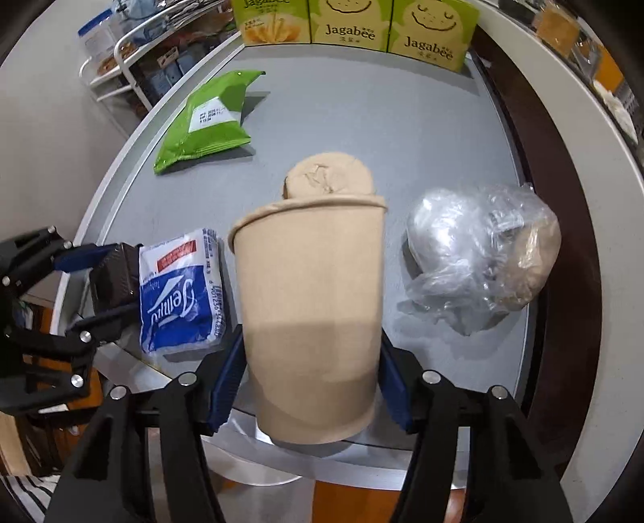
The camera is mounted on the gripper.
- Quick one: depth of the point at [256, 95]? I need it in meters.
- 0.198 m.
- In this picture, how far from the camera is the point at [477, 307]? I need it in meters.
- 0.100 m.
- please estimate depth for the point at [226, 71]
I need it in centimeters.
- 22.4 cm.
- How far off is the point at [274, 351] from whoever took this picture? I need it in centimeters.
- 8.9 cm.
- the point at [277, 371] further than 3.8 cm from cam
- Yes.
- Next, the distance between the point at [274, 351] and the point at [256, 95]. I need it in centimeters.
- 23.7 cm.
